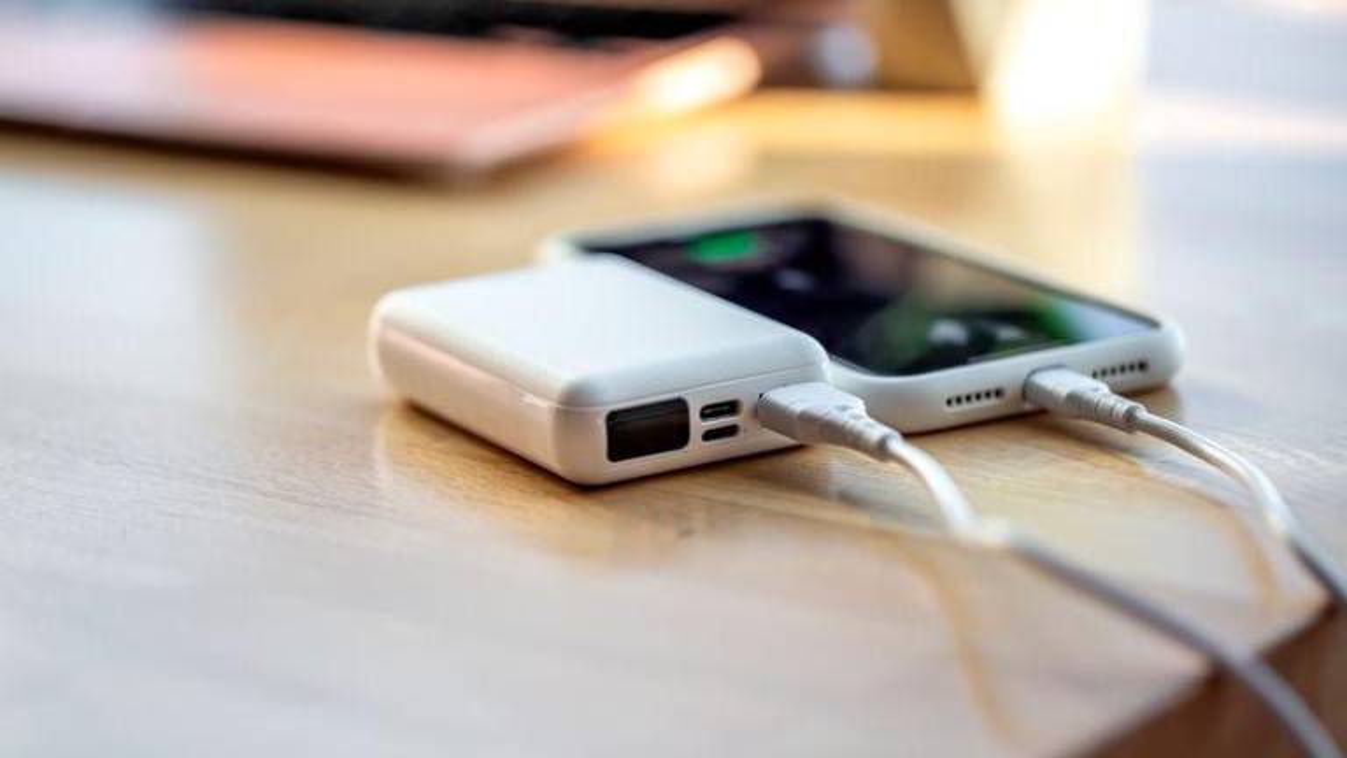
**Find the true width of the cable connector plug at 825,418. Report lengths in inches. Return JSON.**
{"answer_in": 0.5}

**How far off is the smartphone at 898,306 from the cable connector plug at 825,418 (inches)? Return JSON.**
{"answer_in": 3.7}

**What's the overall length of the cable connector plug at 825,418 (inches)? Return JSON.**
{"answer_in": 1.2}

